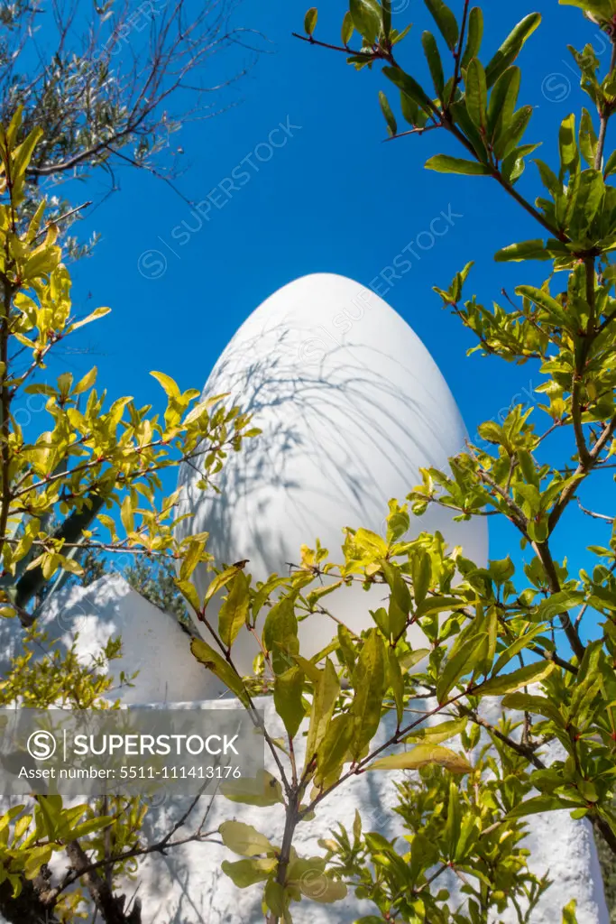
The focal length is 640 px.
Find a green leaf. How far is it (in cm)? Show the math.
Position in the image: (368, 691)
Endpoints: (358, 757), (375, 629)
Apparent span = sqrt((375 - 358)^2 + (757 - 629)^2) = 129 px
Actual span: about 6.5 cm
Depth = focal length * actual span / apparent span = 640 * 6.5 / 129 = 32.2 cm
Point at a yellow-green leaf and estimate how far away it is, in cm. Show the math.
Position in the image: (424, 760)
Endpoints: (371, 764), (465, 760)
Apparent span = sqrt((465 - 371)^2 + (764 - 760)^2) = 94 px
Actual span: about 4.9 cm
Depth = focal length * actual span / apparent span = 640 * 4.9 / 94 = 33.4 cm
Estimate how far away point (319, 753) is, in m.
0.319
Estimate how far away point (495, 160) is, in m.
0.379
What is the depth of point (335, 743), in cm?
31.8
